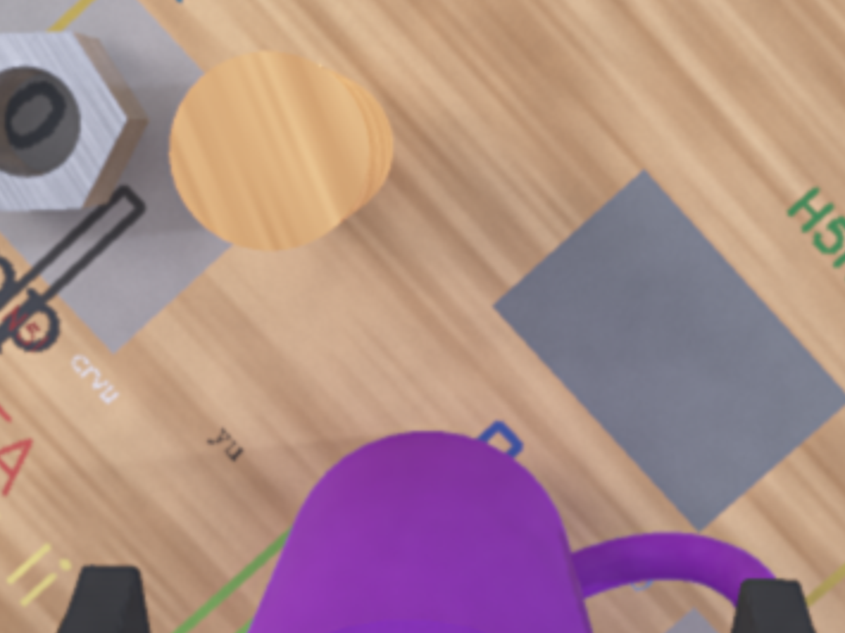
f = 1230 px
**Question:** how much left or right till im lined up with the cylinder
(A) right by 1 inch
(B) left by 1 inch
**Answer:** B

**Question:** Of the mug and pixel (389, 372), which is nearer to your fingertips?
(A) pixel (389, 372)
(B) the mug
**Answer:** B

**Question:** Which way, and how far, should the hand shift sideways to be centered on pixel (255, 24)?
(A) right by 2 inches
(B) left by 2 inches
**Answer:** B

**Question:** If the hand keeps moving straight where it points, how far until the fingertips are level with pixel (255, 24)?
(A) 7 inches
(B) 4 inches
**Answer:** A

